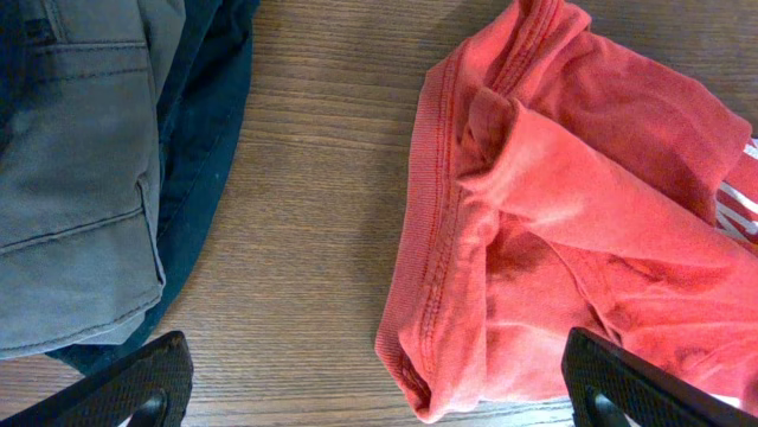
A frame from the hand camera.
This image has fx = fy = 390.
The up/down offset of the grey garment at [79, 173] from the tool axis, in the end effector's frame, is 1.1 inches up.
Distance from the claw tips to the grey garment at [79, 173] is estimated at 4.6 inches.
